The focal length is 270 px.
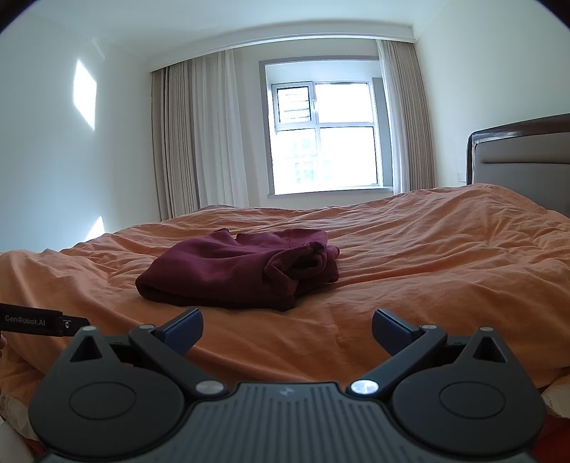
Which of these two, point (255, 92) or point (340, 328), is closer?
point (340, 328)

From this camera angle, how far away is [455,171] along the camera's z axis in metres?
2.08

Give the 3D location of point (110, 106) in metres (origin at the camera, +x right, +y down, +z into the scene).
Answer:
(-1.752, -1.400, 1.887)

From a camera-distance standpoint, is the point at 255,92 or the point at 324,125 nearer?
the point at 255,92

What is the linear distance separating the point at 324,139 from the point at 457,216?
10.225 feet

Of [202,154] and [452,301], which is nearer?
[452,301]

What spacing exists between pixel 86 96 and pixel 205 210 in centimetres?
196.7

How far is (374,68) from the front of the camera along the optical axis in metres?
2.71

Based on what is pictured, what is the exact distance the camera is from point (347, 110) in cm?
324.8

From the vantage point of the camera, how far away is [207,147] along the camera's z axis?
2.81 meters

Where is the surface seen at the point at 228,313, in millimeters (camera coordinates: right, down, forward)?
(-59, 65, 255)

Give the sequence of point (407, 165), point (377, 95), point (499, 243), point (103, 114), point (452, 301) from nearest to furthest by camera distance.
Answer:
point (452, 301), point (499, 243), point (103, 114), point (407, 165), point (377, 95)

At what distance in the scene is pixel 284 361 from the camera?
0.20 m

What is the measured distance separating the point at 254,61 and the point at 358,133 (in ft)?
5.57

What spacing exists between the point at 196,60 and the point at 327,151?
6.979 feet

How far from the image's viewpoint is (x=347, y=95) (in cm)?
318.4

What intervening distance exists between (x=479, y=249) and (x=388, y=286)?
22.3 cm

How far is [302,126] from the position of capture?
10.983ft

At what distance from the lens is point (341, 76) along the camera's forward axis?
3.00 metres

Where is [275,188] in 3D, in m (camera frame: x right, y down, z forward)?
(-0.136, -0.694, 3.020)

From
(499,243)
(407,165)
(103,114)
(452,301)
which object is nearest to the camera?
(452,301)

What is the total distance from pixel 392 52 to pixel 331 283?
3.25 meters

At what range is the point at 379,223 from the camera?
69.3 centimetres
